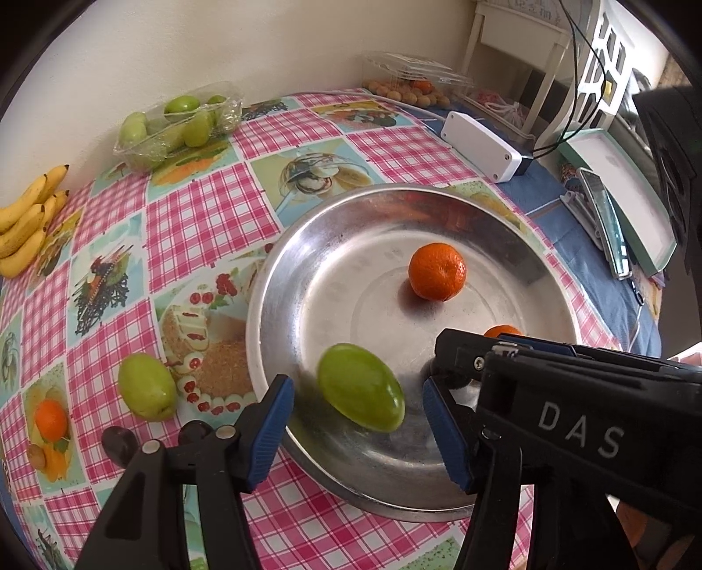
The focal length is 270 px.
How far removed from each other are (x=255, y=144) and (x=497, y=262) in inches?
11.37

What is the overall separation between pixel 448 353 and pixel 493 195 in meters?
0.238

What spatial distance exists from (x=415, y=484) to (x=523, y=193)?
34.2cm

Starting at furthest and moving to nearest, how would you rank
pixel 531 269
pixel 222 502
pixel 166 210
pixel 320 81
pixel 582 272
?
pixel 320 81, pixel 582 272, pixel 166 210, pixel 531 269, pixel 222 502

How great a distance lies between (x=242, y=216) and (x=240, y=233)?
2.0 cm

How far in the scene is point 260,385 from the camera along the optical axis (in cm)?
12.3

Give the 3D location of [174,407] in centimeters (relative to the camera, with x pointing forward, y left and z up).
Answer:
(12.8, 10.9, -5.9)

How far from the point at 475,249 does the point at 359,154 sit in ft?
0.531

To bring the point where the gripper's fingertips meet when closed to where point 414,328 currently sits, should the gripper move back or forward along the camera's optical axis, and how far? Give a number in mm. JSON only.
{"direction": "forward", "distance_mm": 49}

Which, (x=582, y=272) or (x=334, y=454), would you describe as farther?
(x=582, y=272)

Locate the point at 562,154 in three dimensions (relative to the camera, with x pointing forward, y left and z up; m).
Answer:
(0.314, -0.369, 0.277)

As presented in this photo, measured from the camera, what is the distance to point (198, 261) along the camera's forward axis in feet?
0.612

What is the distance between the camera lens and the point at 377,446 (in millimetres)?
144

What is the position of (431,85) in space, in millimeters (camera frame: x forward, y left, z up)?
(371, -145, 431)

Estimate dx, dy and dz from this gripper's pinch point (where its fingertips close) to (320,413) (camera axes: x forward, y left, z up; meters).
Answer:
(0.015, 0.020, -0.025)

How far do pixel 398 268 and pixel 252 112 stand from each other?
0.350 meters

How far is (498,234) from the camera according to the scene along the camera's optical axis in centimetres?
19.8

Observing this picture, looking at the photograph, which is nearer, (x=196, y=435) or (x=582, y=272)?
(x=196, y=435)

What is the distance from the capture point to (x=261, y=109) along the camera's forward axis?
0.313 m

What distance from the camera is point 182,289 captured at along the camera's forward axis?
0.570 feet

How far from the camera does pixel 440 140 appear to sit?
11.86 inches

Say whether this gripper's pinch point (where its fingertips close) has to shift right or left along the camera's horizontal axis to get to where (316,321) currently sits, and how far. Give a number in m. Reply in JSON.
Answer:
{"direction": "left", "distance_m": 0.025}

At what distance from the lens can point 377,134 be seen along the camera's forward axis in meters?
0.287

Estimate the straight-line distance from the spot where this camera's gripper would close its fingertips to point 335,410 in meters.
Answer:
0.033

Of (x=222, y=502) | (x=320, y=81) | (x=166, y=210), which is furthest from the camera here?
(x=320, y=81)

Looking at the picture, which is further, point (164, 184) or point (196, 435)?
point (164, 184)

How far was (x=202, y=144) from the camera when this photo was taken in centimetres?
25.8
